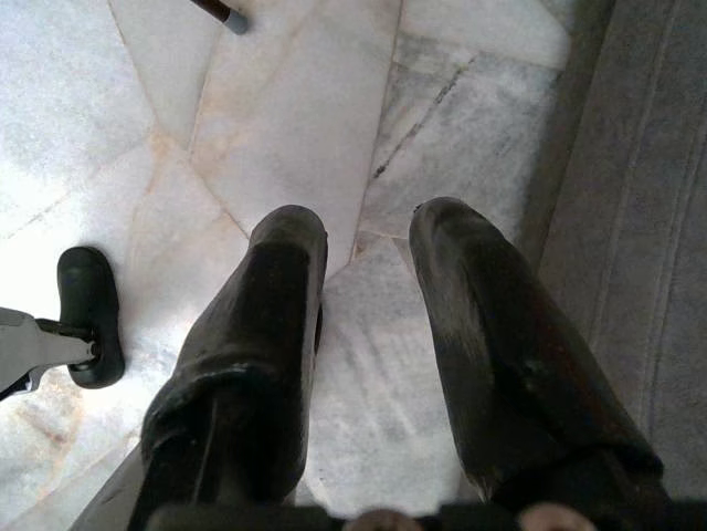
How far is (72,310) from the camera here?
58.5 centimetres

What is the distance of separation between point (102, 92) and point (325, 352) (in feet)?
1.555

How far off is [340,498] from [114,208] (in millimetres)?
530

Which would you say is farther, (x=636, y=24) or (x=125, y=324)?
(x=125, y=324)

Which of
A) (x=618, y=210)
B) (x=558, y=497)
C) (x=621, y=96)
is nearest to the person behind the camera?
(x=558, y=497)

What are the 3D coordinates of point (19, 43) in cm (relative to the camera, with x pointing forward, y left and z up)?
(60.5, 44.7, 29.0)

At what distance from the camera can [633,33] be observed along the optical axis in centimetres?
36.9

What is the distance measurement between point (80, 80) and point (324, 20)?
34.4 centimetres

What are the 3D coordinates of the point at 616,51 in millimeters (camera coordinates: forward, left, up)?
(388, -228, 180)

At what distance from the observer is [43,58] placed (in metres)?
0.607

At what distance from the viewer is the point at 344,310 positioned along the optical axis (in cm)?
65.4

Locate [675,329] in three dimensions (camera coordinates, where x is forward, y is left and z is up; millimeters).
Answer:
(284, -204, -43)

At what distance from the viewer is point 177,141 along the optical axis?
0.620 metres

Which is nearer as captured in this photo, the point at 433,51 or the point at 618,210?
the point at 618,210

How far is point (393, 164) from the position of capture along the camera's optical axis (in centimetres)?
64.9

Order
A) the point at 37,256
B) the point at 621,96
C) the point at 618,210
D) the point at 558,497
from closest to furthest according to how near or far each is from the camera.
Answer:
the point at 558,497 → the point at 618,210 → the point at 621,96 → the point at 37,256

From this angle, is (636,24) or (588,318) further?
(636,24)

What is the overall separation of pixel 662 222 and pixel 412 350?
16.37 inches

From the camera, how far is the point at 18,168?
2.004 feet

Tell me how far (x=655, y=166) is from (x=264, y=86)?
49.2cm

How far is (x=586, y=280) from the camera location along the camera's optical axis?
35.0cm

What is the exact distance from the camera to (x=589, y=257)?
1.153 feet

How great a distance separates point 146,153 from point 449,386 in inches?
25.00
